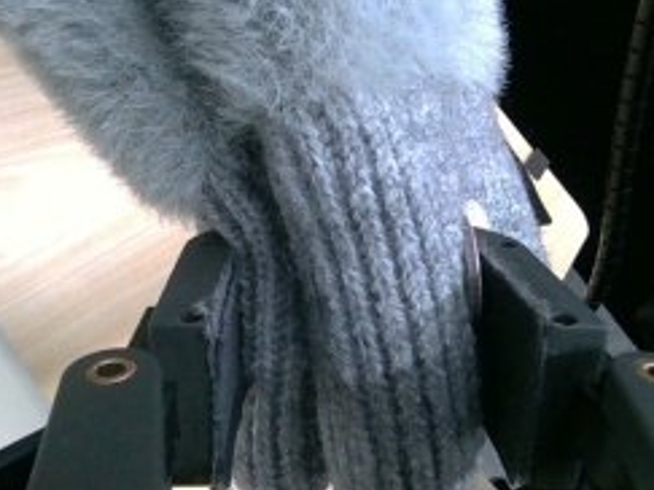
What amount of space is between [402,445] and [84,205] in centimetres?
23.2

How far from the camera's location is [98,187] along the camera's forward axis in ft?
0.93

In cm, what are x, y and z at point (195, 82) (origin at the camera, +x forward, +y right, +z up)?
(8.5, -2.0, 2.4)

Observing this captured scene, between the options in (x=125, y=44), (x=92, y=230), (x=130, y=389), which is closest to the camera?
(x=130, y=389)

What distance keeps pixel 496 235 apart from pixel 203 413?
0.180 ft

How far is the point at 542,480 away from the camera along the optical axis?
7.8cm

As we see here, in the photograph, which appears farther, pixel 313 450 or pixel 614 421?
pixel 313 450

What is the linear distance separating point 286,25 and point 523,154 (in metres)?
0.53

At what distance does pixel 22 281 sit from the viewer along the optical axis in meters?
0.24

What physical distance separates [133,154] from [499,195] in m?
0.07

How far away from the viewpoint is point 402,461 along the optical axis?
86 millimetres

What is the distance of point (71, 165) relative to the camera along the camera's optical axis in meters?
0.28

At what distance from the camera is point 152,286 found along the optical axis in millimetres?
276

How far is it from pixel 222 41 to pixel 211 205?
0.02 m

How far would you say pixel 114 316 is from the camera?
10.15 inches

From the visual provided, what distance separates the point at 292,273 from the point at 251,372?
0.02 m

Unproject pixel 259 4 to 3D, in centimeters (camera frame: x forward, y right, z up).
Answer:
(7.9, -0.9, 3.3)

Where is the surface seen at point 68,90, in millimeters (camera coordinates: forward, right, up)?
(84, -38, 23)

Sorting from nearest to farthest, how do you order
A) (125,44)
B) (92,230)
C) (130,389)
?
1. (130,389)
2. (125,44)
3. (92,230)

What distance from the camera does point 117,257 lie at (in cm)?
27.1

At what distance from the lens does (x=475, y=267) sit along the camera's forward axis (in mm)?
90
